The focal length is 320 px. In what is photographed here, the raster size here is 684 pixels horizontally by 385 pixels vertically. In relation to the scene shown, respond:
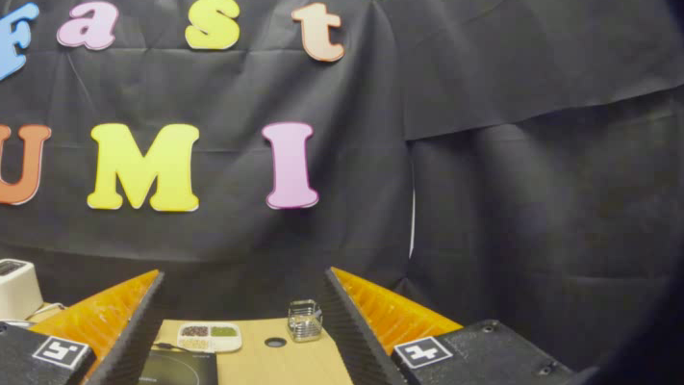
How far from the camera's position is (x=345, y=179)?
3.442 ft

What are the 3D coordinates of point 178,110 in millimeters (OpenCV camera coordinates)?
(-526, -305, 869)

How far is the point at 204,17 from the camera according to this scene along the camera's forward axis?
90.1 centimetres

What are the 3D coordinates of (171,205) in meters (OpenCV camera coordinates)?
(-0.518, 0.057, 0.847)

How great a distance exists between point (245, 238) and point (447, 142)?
72.8 cm

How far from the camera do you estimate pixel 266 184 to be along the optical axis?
3.118ft

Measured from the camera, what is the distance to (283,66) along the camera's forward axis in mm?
993

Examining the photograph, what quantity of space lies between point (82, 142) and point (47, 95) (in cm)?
25.0

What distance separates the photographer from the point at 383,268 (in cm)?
109.3

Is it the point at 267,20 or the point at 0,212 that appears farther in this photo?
the point at 267,20

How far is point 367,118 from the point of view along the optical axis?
42.53 inches

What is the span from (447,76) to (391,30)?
434 mm

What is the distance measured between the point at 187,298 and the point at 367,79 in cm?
108.6

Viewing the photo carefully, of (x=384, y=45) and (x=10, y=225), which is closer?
(x=10, y=225)

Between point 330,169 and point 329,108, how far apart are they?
239 millimetres

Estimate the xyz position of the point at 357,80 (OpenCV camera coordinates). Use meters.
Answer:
(0.077, -0.460, 1.078)

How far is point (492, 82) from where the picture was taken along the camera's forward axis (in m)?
0.777

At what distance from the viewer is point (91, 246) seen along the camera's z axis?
0.715m

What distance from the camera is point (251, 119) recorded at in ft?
3.116

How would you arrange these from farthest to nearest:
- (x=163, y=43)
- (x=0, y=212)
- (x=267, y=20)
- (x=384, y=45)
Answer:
(x=384, y=45) > (x=267, y=20) > (x=163, y=43) > (x=0, y=212)

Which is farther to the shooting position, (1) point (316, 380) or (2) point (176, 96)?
(2) point (176, 96)

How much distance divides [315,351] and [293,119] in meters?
0.801

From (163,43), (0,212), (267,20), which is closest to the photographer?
(0,212)
